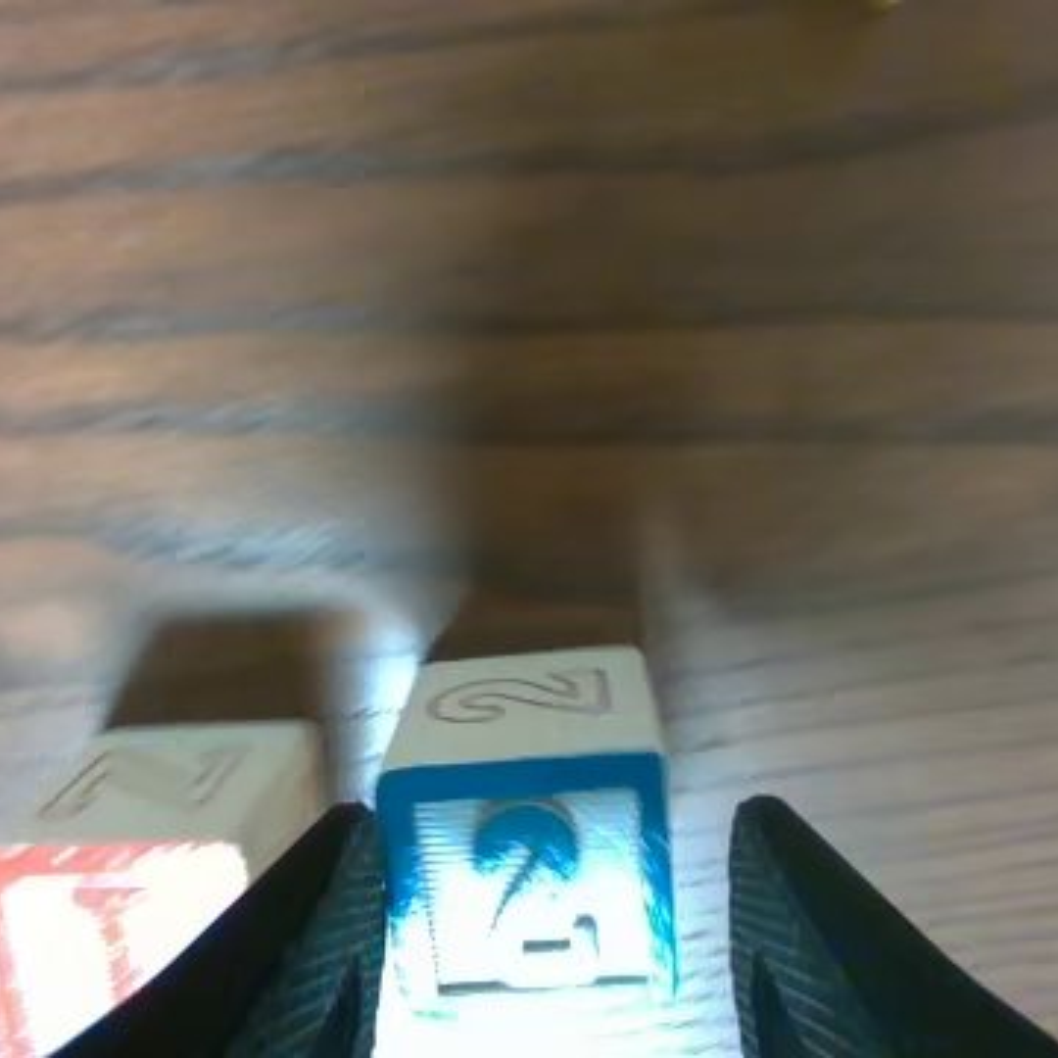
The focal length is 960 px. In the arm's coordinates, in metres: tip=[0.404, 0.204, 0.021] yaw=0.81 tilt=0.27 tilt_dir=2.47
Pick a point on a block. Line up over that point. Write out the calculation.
Block: pixel (113, 871)
Spot straight below the gripper: (542, 875)
Gap right in the picture: about -0.044 m
Gap up in the picture: about -0.002 m
Picture right, in the arm's axes = (cos(yaw), sin(yaw)) = (cos(0.81), sin(0.81)) = (0.689, 0.724)
Picture up, in the arm's axes = (-sin(yaw), cos(yaw)) = (-0.724, 0.689)
Move = gap right * picture right + gap up * picture up = -0.044 * (0.689, 0.724) + (-0.002) * (-0.724, 0.689) = (-0.029, -0.033) m
Target = tip + move = (0.404, 0.204) + (-0.029, -0.033) = (0.375, 0.171) m
Distance to move = sqrt((-0.029)^2 + (-0.033)^2) = 0.044 m
Lined up already (within 0.02 m)? 0.044 >= 0.02, so no
